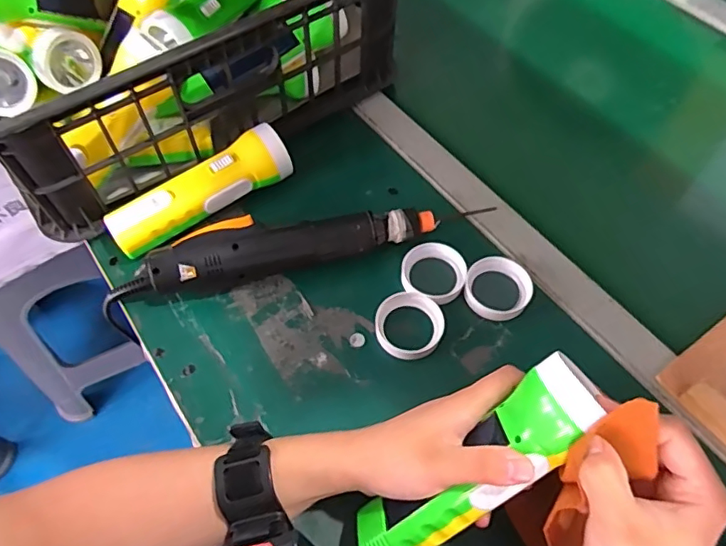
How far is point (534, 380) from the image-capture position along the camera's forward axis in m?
0.30

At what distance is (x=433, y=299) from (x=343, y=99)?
26.3 centimetres

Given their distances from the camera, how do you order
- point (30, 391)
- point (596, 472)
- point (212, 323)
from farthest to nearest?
point (30, 391) > point (212, 323) > point (596, 472)

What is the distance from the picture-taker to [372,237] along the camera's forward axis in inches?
17.83

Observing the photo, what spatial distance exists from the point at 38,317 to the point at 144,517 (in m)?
1.21

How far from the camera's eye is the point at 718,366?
41.4 cm

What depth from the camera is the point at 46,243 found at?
28.59 inches

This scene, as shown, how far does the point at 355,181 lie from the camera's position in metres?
0.53

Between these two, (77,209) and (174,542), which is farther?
(77,209)

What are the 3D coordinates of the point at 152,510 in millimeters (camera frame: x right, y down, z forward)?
(-129, 146, 317)

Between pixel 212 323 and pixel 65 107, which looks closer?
pixel 65 107

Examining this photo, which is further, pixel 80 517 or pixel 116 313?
pixel 116 313

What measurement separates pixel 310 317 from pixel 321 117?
241 mm

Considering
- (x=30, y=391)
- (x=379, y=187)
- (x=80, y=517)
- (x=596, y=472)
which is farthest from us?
(x=30, y=391)

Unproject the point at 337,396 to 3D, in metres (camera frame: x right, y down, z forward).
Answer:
(-0.020, 0.095, 0.403)

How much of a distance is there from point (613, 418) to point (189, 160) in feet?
1.39

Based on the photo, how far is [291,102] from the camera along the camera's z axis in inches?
21.93

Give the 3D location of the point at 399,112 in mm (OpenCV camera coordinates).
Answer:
(40, -174, 579)

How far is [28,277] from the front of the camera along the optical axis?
0.77 metres

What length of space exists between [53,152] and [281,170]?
0.19 m

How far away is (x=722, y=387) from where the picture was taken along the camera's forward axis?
1.337 ft

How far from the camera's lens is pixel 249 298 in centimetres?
44.9

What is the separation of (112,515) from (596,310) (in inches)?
15.28
